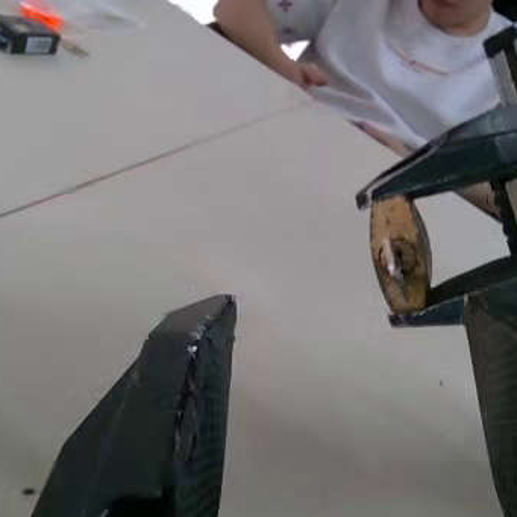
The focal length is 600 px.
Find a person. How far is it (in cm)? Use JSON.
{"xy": [416, 25], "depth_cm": 92.8}
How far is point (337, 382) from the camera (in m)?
0.300
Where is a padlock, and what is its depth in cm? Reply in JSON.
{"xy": [399, 253], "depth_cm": 12.9}
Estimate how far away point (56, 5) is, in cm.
49.8
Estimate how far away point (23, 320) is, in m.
0.230
